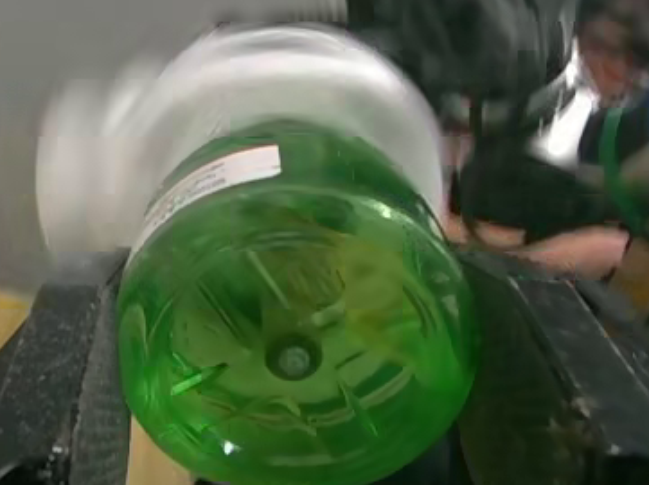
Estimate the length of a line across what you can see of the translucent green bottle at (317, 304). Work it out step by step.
Physical size ≈ 3.9 cm
Opposite edges: (120, 322), (466, 291)
Apparent size = √((466 - 120)² + (322 - 291)²) = 347 px
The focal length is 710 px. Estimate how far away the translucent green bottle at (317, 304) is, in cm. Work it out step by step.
Distance from the camera = focal length × physical size / apparent size = 710 × 3.9 / 347 = 8.0 cm
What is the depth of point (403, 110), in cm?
11.5
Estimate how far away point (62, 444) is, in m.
0.060
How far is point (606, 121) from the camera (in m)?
0.319
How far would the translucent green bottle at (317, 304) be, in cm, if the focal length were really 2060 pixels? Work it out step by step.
Distance from the camera = focal length × physical size / apparent size = 2060 × 3.9 / 347 = 23.2 cm
